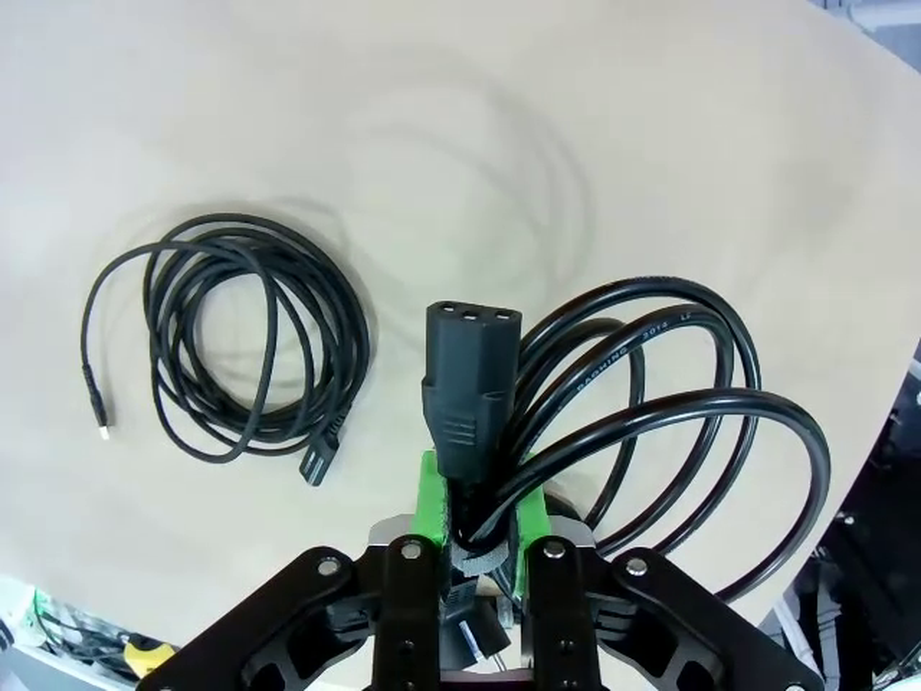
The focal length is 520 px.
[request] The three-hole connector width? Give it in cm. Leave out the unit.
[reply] 2.2
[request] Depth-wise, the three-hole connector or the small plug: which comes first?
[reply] three-hole connector
